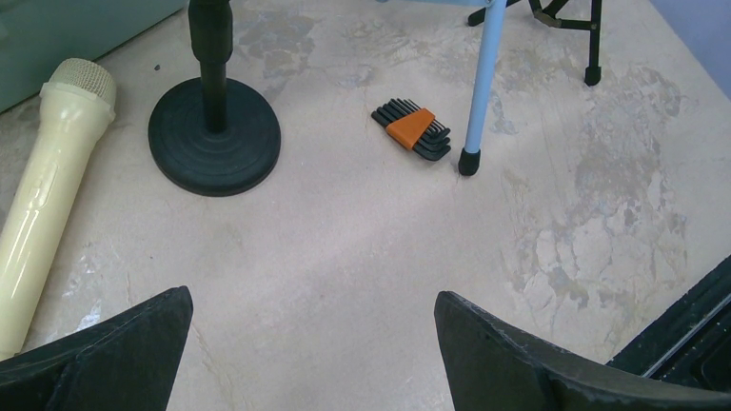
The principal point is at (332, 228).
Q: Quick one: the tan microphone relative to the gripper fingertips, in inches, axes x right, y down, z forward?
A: (-7.0, -4.3, 5.7)
